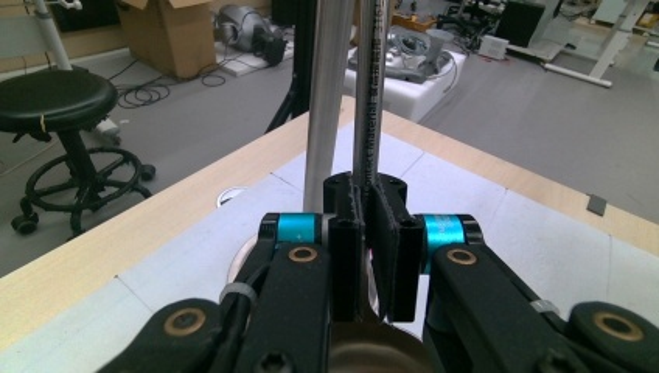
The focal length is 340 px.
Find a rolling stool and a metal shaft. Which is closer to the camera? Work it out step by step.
Rolling stool: at (58, 101), depth ≈ 87.6 cm
Metal shaft: at (333, 39), depth ≈ 17.2 cm
Comparison: 17.2 < 87.6
Closer: metal shaft
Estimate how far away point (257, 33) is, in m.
2.28
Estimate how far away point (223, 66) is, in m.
2.17
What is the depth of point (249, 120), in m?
1.74
